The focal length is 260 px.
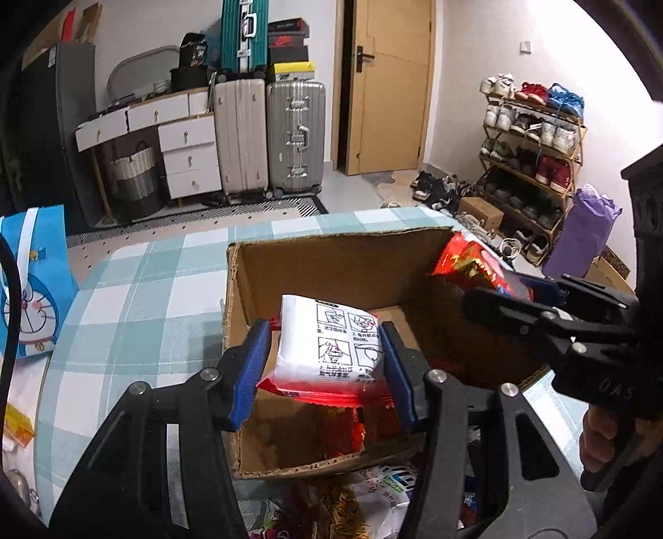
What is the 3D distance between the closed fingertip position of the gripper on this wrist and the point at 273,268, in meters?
0.090

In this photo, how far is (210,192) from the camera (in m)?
1.490

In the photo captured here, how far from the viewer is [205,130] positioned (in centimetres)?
121.6

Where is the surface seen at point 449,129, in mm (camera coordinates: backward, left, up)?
(-1858, -1117, 1157)

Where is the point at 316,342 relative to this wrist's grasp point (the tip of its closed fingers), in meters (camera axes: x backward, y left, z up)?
(0.024, 0.003, -0.001)

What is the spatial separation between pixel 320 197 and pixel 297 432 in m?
1.573

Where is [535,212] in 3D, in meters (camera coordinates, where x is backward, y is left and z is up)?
(-1.056, -1.196, 0.267)

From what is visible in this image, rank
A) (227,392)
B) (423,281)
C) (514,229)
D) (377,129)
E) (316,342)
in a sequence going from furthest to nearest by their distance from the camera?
(377,129)
(514,229)
(423,281)
(316,342)
(227,392)

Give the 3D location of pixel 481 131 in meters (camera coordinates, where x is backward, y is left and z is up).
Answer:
(-1.535, -1.233, 1.010)

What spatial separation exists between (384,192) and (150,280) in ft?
5.460

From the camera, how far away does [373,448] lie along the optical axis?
0.081 meters

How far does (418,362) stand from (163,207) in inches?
72.53

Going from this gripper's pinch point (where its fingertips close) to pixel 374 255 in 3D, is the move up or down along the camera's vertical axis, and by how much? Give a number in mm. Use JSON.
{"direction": "up", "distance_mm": 39}

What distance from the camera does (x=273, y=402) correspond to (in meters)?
0.180

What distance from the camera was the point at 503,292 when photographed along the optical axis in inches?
4.53

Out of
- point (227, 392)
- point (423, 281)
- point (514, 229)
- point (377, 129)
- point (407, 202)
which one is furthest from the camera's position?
point (377, 129)

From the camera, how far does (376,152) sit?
1.959 metres

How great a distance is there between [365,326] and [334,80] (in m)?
2.072

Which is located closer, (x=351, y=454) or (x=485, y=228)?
(x=351, y=454)

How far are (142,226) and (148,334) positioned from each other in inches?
57.63

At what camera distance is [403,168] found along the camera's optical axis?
2.191 m

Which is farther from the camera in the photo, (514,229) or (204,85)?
(514,229)

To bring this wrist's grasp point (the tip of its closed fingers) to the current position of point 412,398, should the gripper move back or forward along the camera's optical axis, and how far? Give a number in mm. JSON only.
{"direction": "back", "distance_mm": 55}

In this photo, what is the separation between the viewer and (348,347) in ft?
0.360

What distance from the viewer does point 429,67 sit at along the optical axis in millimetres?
1654

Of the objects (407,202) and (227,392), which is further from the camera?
(407,202)

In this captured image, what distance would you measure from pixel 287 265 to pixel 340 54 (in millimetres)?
2048
